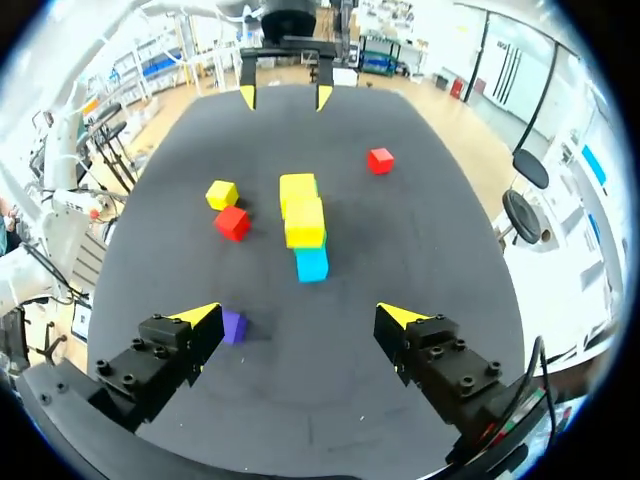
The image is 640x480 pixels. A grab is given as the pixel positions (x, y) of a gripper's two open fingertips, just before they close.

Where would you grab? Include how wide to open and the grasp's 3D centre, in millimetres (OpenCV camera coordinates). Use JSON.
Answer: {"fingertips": [[212, 239], [257, 216]], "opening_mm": 65, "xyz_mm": [-89, -6, 257]}

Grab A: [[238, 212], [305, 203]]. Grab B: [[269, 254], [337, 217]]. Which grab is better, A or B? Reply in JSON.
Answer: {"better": "B", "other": "finger_hits_object"}

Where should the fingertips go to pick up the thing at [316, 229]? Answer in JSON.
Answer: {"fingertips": [[272, 222], [329, 216]]}

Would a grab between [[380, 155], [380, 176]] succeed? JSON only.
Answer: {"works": true}

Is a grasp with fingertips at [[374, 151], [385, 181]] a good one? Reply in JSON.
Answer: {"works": true}

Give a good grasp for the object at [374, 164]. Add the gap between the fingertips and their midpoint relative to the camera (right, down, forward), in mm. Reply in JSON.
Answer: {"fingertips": [[365, 156], [378, 176]], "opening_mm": 49, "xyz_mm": [107, -108, 320]}

